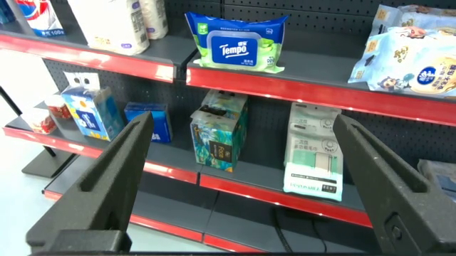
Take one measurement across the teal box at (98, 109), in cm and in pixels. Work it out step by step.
True size ≈ 15.3 cm
Edges: (75, 121), (114, 101)
Size in the image = sqrt((114 - 75)^2 + (121 - 101)^2) = 44 px
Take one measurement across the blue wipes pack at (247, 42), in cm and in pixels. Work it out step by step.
True size ≈ 17.8 cm
Edges: (195, 41), (281, 44)
Size in the image = sqrt((281 - 195)^2 + (44 - 41)^2) = 86 px
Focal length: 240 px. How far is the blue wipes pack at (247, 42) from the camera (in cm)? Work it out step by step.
Distance from the camera = focal length * true size / size in the image = 240 * 17.8 / 86 = 49.7 cm
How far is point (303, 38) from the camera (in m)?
0.650
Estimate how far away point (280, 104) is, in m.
0.868
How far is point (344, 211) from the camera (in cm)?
70.4
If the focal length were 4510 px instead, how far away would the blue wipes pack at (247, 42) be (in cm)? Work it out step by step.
Distance from the camera = focal length * true size / size in the image = 4510 * 17.8 / 86 = 933.5 cm
